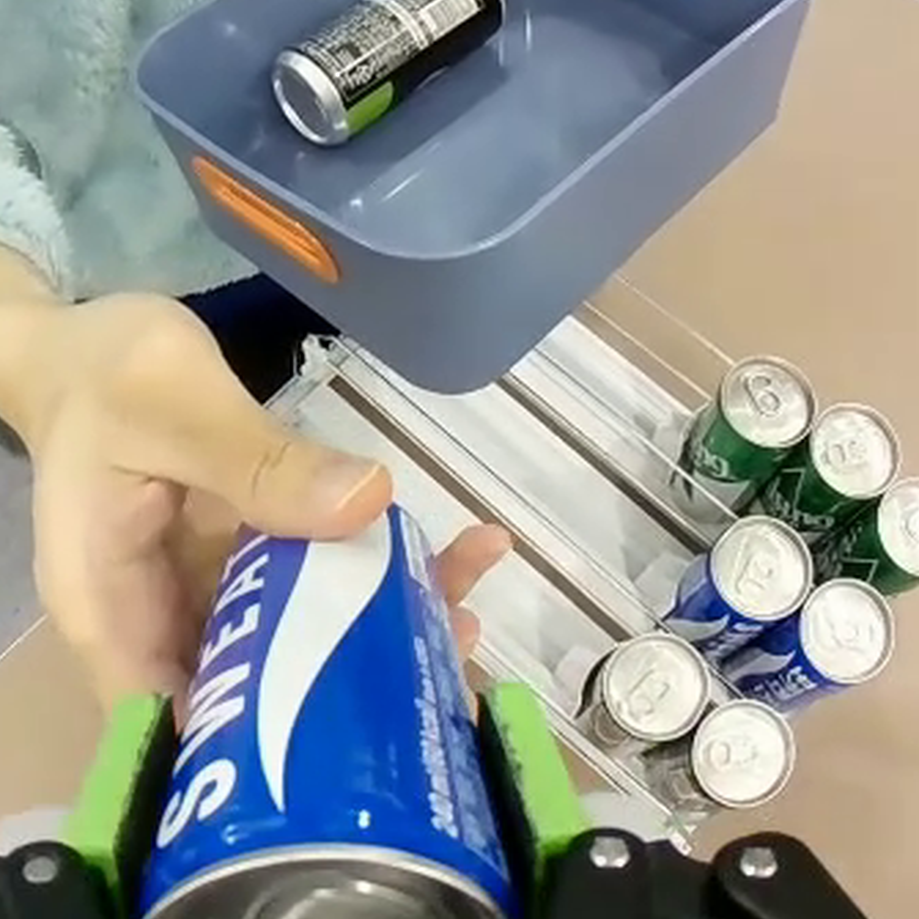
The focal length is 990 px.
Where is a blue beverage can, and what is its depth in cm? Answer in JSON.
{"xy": [330, 906], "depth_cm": 10.0}
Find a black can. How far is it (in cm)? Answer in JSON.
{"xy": [421, 23], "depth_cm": 44.2}
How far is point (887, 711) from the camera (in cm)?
53.6
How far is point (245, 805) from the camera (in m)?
0.106
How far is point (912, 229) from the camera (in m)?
0.667
